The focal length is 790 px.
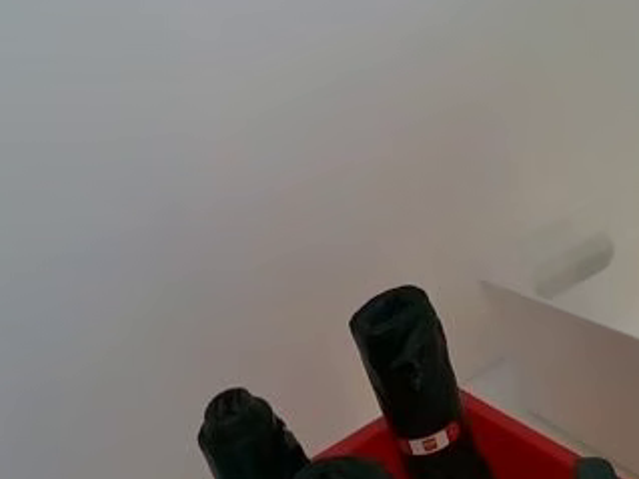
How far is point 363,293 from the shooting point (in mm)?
575

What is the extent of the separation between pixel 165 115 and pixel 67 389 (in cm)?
17.9

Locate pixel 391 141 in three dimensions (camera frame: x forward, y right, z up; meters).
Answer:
(0.560, 0.052, 0.070)

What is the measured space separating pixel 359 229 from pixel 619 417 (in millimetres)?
218

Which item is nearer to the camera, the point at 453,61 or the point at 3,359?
the point at 3,359

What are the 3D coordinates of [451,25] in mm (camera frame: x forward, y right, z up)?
(563, 95, 154)

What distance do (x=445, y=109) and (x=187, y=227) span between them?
20.7cm

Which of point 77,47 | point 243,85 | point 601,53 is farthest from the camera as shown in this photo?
point 601,53

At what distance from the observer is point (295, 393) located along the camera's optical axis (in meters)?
0.567

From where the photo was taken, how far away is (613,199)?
1.938ft

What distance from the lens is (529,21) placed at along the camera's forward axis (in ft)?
1.936

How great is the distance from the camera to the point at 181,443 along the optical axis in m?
0.539

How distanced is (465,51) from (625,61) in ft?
0.527

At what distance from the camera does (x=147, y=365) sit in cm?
51.8

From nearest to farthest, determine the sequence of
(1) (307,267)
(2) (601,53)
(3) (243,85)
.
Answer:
(3) (243,85) < (1) (307,267) < (2) (601,53)

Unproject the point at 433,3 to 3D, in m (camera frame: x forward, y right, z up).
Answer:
(0.554, 0.081, 0.167)

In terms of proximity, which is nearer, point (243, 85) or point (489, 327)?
point (243, 85)

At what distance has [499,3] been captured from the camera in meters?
0.577

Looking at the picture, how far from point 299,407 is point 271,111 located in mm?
212

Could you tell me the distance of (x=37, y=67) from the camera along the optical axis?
45.9 cm

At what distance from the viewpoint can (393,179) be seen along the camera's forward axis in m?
0.567

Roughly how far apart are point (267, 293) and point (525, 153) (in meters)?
0.234

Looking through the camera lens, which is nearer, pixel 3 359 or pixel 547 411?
pixel 3 359
